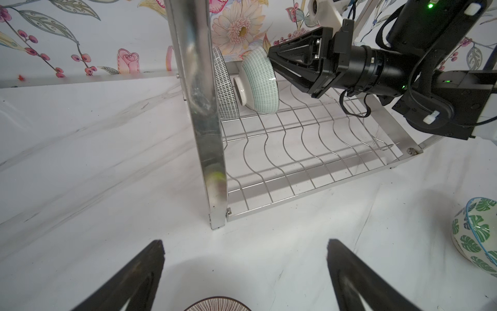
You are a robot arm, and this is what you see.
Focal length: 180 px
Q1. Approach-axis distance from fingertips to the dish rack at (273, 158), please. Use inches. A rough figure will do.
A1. 9

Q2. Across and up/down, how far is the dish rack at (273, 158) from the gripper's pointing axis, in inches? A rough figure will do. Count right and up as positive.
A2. 2, -3

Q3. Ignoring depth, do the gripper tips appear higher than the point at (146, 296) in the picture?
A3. yes

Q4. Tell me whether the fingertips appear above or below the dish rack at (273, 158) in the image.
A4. below

